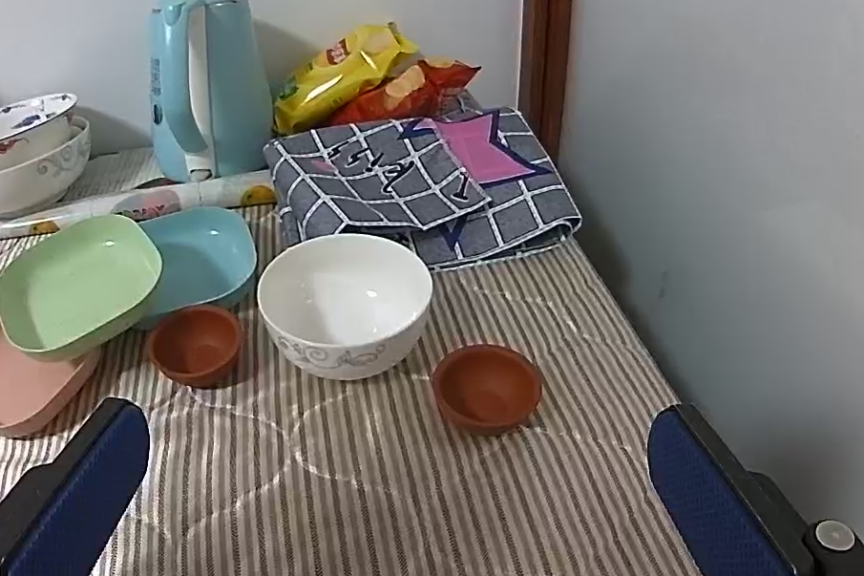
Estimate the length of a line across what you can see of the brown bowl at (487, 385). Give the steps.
True size ≈ 7.4 cm
Opposite edges: (432, 389), (542, 389)
Size in the image = 542 - 432 = 110 px
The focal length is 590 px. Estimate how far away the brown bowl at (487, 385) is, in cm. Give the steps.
Depth = focal length · true size / size in the image = 590 · 7.4 / 110 = 39.7 cm
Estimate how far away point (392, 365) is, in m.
0.426
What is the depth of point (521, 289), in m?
0.495
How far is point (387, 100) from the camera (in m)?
0.605
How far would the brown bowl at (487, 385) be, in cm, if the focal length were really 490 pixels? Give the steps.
Depth = focal length · true size / size in the image = 490 · 7.4 / 110 = 33.0 cm
